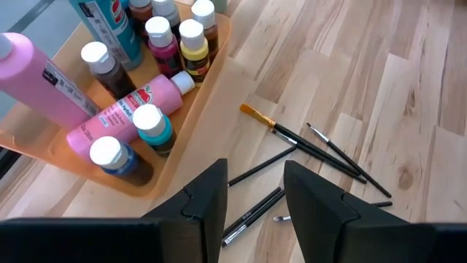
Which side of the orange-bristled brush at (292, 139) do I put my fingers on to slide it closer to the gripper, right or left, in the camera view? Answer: right
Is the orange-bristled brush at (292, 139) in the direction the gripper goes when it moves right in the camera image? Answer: yes
